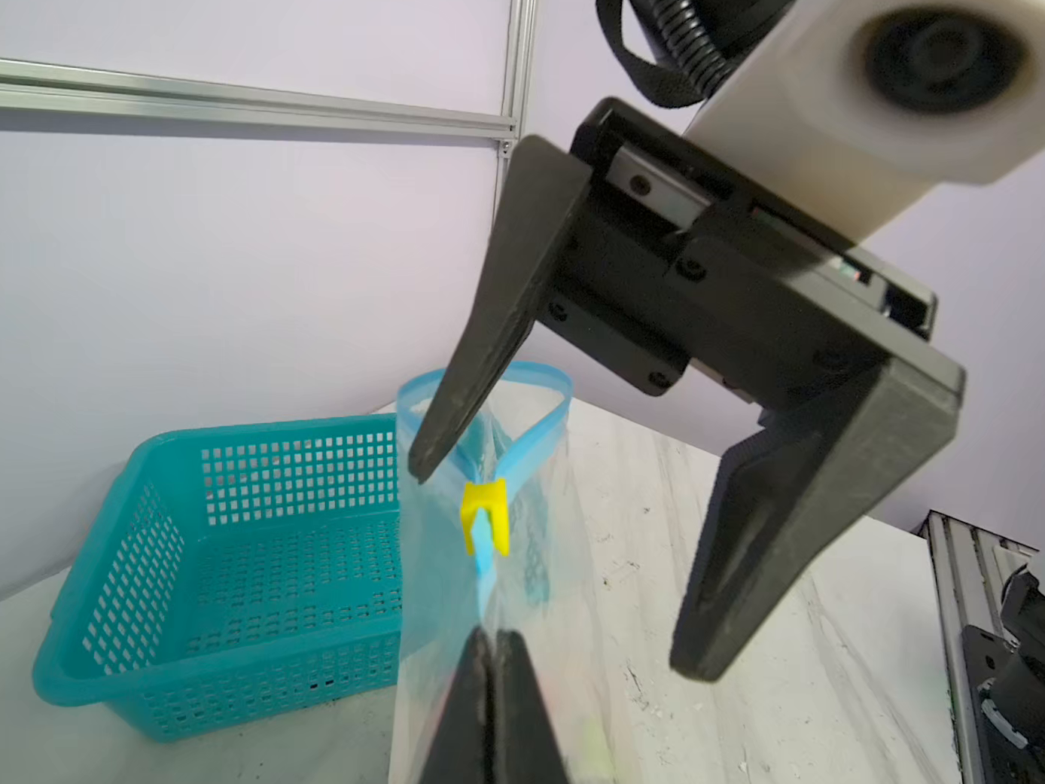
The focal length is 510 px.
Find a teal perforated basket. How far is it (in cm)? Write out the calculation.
Location: (227, 608)
Edges: (204, 430), (227, 725)
Span in pixels = √((227 − 204)² + (725 − 430)²) = 296 px
Physical span ≈ 24.7 cm
Distance from the camera = focal length × physical span / span in pixels = 510 × 24.7 / 296 = 42.6 cm
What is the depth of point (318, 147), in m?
0.590
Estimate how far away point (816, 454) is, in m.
0.116
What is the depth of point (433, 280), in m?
0.828
